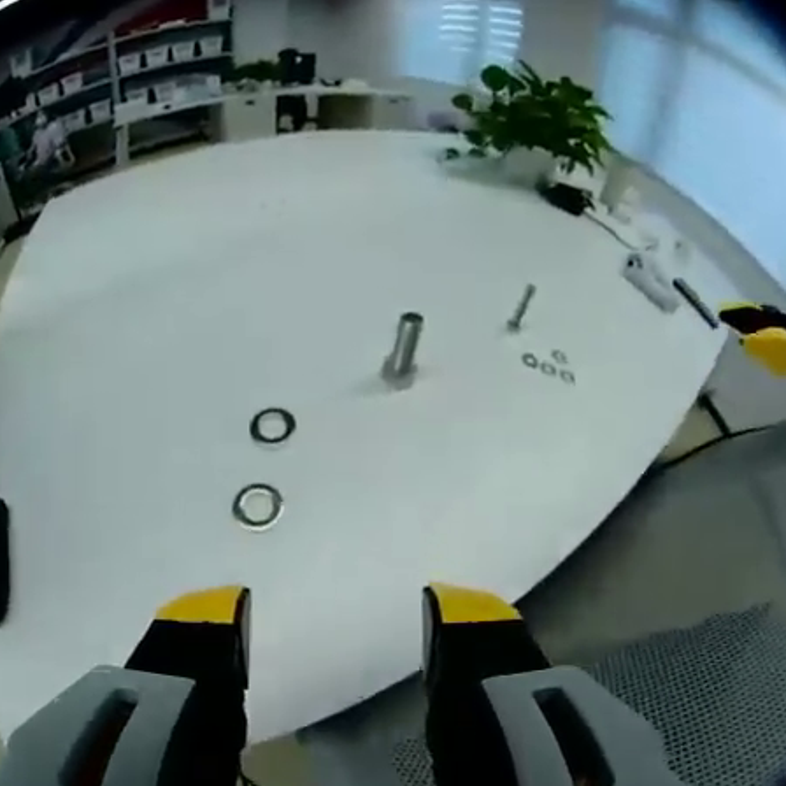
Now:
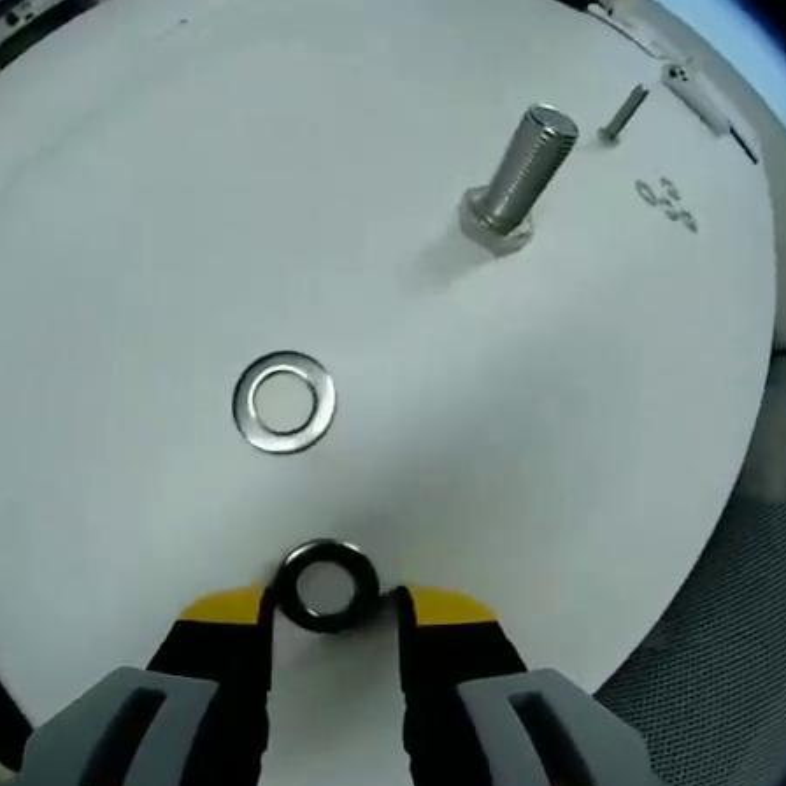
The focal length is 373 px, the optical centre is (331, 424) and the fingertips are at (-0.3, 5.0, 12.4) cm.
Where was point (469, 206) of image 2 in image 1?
[386, 361]
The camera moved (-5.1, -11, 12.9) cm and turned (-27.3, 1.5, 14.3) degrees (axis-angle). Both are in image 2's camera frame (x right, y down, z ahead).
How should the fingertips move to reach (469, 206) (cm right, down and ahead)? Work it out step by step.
In image 1: (386, 361)
Lens distortion: too large to triangulate
Estimated depth ~ 13.0 cm
Right of the camera ~ 5.8 cm
Down from the camera ~ -9.2 cm
From the fingertips = (right, down, depth) - fingertips = (5.8, -9.2, 13.0) - (-0.3, 5.0, 12.4) = (6.1, -14.2, 0.6) cm
Would the fingertips close on that exact spot? no
